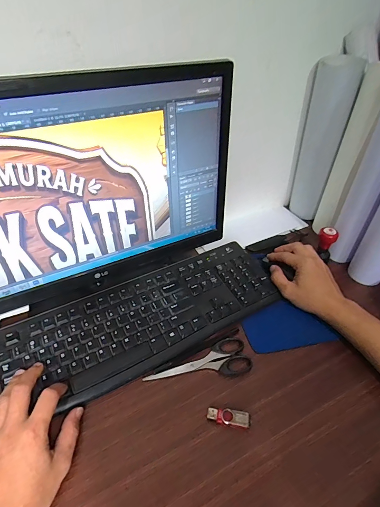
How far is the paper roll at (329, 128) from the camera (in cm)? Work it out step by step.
Edge pixels: (344, 54), (292, 212)
Actual size parallel to the image plane ≈ 34.2 cm
Apparent size = √((344 - 292)² + (212 - 54)²) = 166 px
Focal length ≈ 300 px
Distance = focal length × actual size / apparent size = 300 × 34.2 / 166 = 61.8 cm
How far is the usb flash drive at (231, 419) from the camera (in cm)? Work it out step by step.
Edge pixels: (206, 413), (250, 421)
Actual size parallel to the image plane ≈ 5.6 cm
Apparent size = √((250 - 206)² + (421 - 413)²) = 45 px
Distance = focal length × actual size / apparent size = 300 × 5.6 / 45 = 37.3 cm
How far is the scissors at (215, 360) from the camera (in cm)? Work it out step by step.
Edge pixels: (143, 377), (248, 371)
Actual size parallel to the image plane ≈ 15.1 cm
Apparent size = √((248 - 143)² + (377 - 371)²) = 105 px
Distance = focal length × actual size / apparent size = 300 × 15.1 / 105 = 43.1 cm
